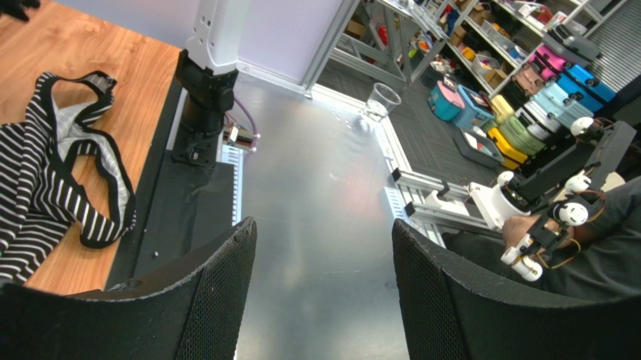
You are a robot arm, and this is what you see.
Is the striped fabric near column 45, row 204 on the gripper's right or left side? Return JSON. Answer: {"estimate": "left"}
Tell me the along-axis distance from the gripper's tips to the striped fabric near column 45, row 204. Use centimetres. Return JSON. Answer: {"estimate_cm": 12.9}
